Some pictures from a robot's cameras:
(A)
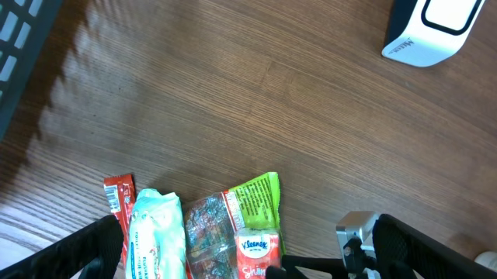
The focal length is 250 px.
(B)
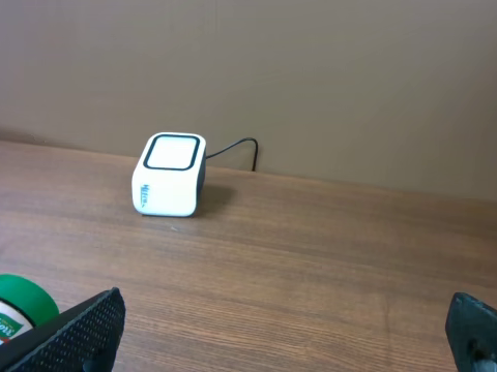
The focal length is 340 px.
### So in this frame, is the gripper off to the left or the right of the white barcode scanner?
Right.

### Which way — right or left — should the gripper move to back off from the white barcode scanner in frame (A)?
Left.

